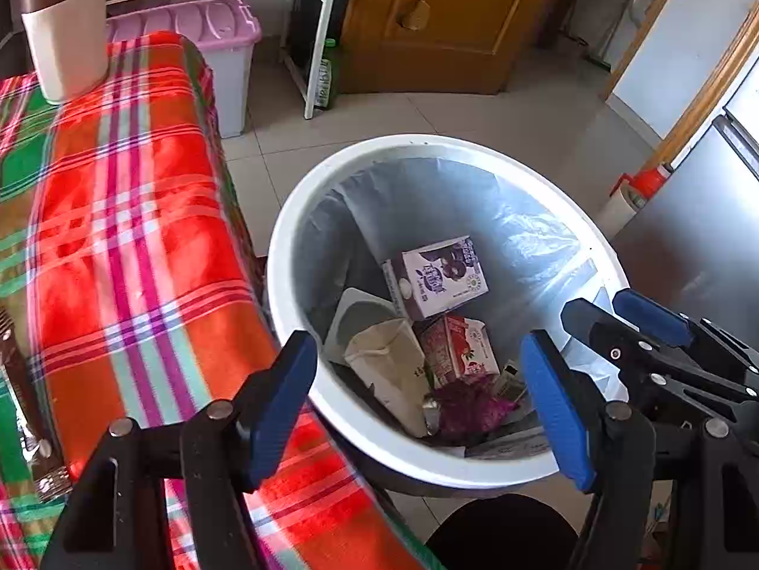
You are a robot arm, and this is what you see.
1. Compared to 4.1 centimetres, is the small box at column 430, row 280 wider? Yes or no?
yes
